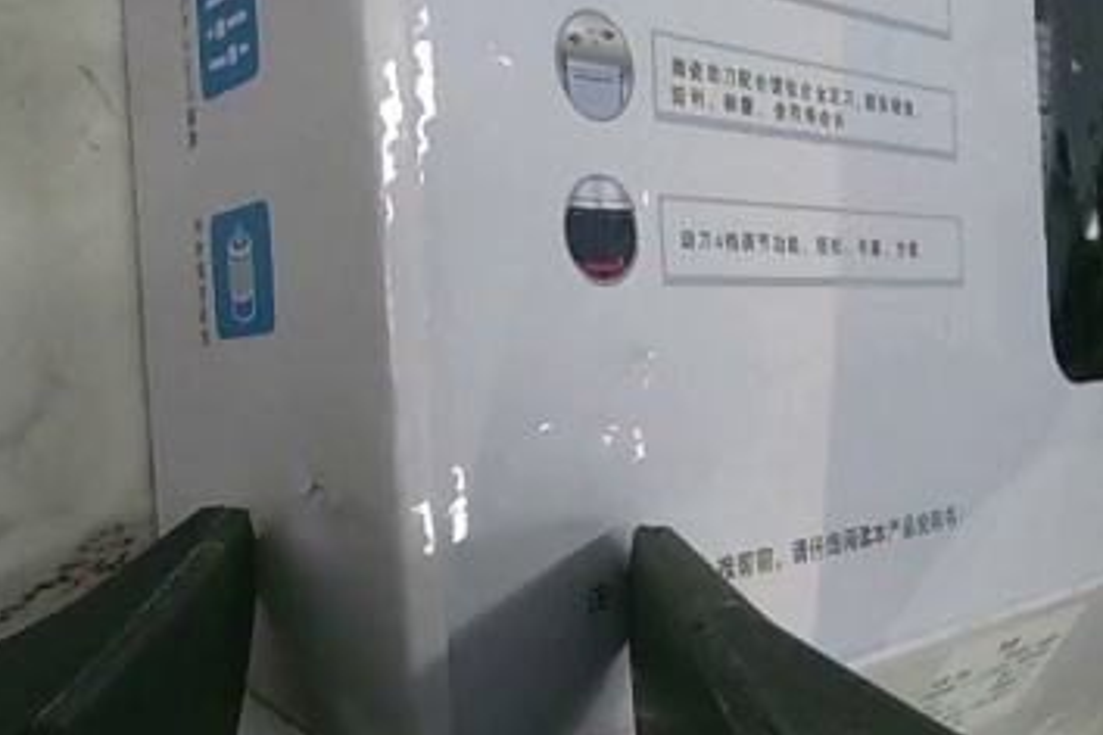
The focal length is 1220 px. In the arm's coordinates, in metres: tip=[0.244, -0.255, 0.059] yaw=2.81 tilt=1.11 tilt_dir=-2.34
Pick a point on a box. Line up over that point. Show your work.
Box: at (699, 76)
Going straight down, the gripper lands at: (429, 557)
Gap right in the image ≈ 0.027 m
Gap up in the image ≈ 0.060 m
Image right, in the arm's axes = (cos(yaw), sin(yaw)) = (cos(2.81), sin(2.81)) = (-0.946, 0.326)
Image up, in the arm's axes = (-sin(yaw), cos(yaw)) = (-0.326, -0.946)
Move = gap right * image right + gap up * image up = 0.027 * (-0.946, 0.326) + 0.060 * (-0.326, -0.946) = (-0.045, -0.048) m
New position = tip + move = (0.244, -0.255) + (-0.045, -0.048) = (0.199, -0.303) m
Length of the move = sqrt((-0.045)^2 + (-0.048)^2) = 0.066 m
Already lined up (within 0.02 m)? 0.066 >= 0.02, so no
